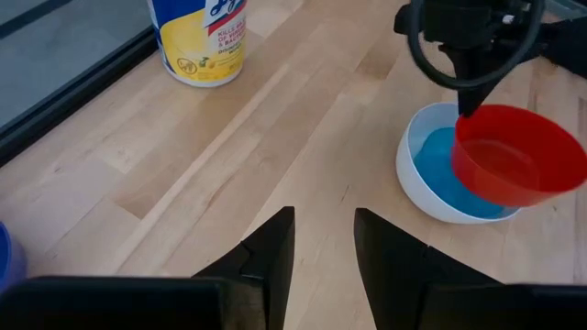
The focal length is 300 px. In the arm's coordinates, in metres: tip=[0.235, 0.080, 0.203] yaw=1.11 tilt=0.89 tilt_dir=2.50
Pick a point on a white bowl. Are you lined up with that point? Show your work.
White bowl: pixel (437, 117)
Spot straight below the gripper: (260, 293)
Offset right in the image ≈ 0.207 m
Offset up in the image ≈ 0.208 m
Image right, in the arm's axes = (cos(yaw), sin(yaw)) = (cos(1.11), sin(1.11)) = (0.445, 0.896)
Image up, in the arm's axes = (-sin(yaw), cos(yaw)) = (-0.896, 0.445)
Move = offset right * image right + offset up * image up = 0.207 * (0.445, 0.896) + 0.208 * (-0.896, 0.445) = (-0.094, 0.278) m
Goal = tip + move = (0.235, 0.080) + (-0.094, 0.278) = (0.141, 0.358) m
Distance to move = sqrt((-0.094)^2 + 0.278^2) = 0.293 m
Lined up (within 0.02 m)? 0.293 >= 0.02, so no
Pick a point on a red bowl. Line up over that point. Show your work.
Red bowl: pixel (518, 159)
Spot straight below the gripper: (260, 293)
Offset right in the image ≈ 0.266 m
Offset up in the image ≈ 0.132 m
Image right, in the arm's axes = (cos(yaw), sin(yaw)) = (cos(1.11), sin(1.11)) = (0.445, 0.896)
Image up, in the arm's axes = (-sin(yaw), cos(yaw)) = (-0.896, 0.445)
Move = offset right * image right + offset up * image up = 0.266 * (0.445, 0.896) + 0.132 * (-0.896, 0.445) = (0.000, 0.297) m
Goal = tip + move = (0.235, 0.080) + (0.000, 0.297) = (0.235, 0.377) m
Distance to move = sqrt(0.000^2 + 0.297^2) = 0.297 m
Lined up before moving (within 0.02 m)? 0.297 >= 0.02, so no
